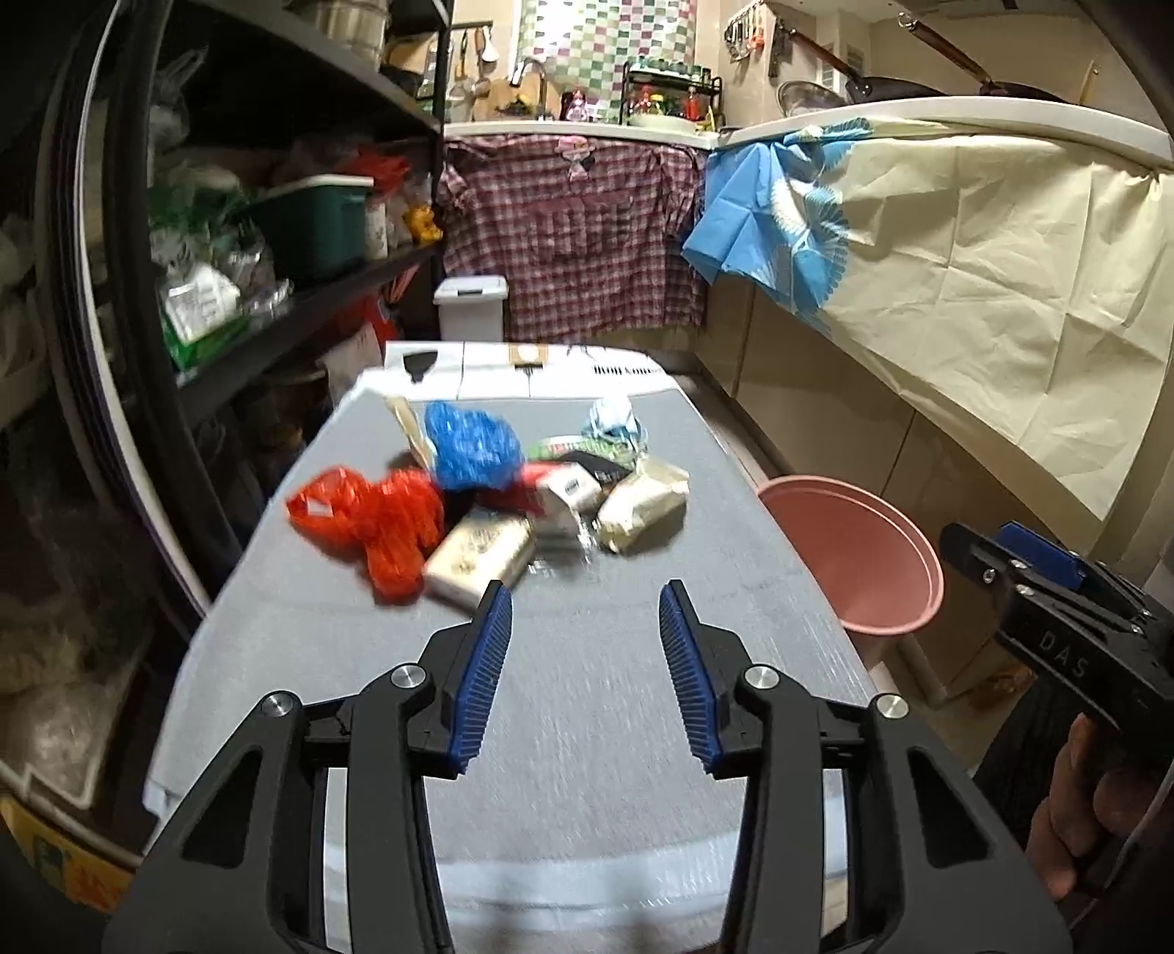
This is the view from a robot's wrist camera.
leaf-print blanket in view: No
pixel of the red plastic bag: column 373, row 525
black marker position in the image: No black marker in this image
